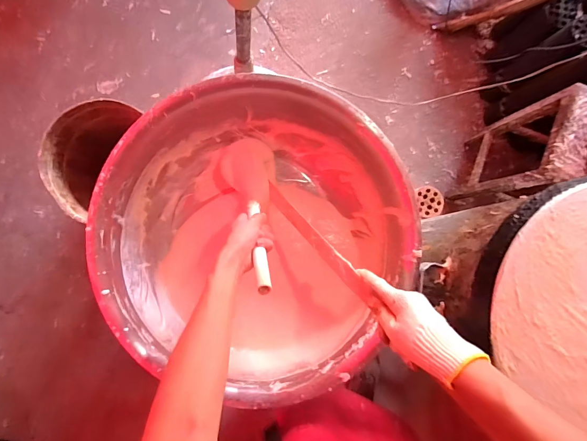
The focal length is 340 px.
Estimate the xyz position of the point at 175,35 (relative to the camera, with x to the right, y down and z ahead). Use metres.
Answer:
(-0.454, -0.706, 1.255)

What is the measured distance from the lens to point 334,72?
131.6 centimetres

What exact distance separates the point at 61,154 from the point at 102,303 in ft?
1.682

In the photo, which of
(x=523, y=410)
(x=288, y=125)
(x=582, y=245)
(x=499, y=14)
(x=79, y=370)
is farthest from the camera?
(x=499, y=14)

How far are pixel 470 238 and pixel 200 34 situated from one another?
1192 millimetres

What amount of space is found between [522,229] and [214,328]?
404 millimetres

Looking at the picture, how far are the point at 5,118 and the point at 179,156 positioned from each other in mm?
1011

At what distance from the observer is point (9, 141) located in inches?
44.86

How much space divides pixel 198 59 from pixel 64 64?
49.9 centimetres

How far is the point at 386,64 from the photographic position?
4.367ft

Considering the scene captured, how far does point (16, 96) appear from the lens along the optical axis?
3.783 feet

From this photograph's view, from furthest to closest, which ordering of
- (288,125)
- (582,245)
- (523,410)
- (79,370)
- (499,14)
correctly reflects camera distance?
(499,14) > (79,370) > (288,125) > (582,245) > (523,410)

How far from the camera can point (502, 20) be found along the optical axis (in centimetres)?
131.1

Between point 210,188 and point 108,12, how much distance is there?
42.00 inches

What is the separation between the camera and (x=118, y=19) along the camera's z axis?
124.1cm

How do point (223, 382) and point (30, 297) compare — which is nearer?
point (223, 382)

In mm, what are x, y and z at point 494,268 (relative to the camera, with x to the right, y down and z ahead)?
(252, 62, 456)

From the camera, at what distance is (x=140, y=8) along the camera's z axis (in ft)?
4.141

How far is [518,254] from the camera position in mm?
453

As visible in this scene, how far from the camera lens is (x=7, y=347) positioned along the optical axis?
105.9 cm

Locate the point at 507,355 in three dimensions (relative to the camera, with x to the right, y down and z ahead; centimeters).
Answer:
(25.7, 16.4, 43.8)

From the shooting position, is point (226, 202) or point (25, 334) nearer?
point (226, 202)

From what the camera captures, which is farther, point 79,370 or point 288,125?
point 79,370
